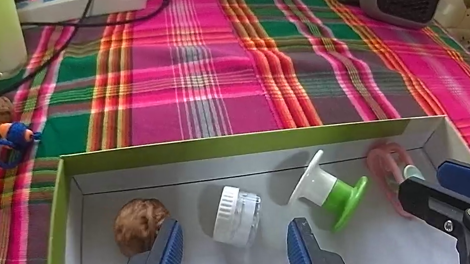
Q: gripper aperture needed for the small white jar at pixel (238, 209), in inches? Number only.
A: 0.8
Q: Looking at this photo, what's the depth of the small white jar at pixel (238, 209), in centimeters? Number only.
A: 13.5
